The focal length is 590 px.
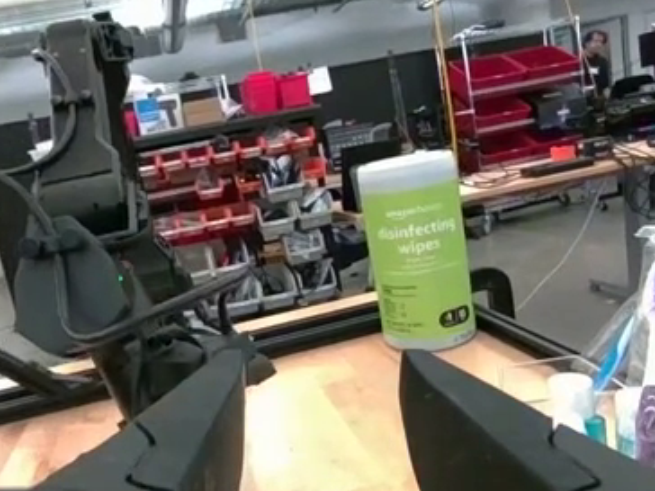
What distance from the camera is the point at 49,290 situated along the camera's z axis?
31.7cm

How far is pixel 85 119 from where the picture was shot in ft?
1.400

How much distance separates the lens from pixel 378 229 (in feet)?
2.140

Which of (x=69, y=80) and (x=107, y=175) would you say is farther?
(x=69, y=80)

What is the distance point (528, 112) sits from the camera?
5.048 m

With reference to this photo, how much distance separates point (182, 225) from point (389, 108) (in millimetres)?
3344

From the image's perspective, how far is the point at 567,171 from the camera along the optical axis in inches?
101.88

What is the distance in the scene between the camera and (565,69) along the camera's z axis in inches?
200.70

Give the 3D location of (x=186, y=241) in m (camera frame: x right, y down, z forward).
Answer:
(-0.571, -0.014, 2.301)

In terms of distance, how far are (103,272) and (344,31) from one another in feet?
17.727

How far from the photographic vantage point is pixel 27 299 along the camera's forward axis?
317mm

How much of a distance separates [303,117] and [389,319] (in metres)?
1.793

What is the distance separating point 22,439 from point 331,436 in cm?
34.6

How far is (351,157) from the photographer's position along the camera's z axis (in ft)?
7.979

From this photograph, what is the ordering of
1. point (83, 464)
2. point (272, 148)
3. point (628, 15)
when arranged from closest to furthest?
1. point (83, 464)
2. point (272, 148)
3. point (628, 15)

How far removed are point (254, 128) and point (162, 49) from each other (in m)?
3.259

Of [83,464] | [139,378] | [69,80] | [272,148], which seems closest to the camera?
[83,464]

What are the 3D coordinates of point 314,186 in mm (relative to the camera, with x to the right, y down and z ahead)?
(-62, -237, 2377)

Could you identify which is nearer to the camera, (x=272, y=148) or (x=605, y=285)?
(x=272, y=148)

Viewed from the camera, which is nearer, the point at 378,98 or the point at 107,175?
the point at 107,175

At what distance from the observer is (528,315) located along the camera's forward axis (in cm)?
314.2

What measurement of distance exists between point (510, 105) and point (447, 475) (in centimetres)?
538.3

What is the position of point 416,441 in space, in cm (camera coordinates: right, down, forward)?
(1.4, 3.2, 9.7)
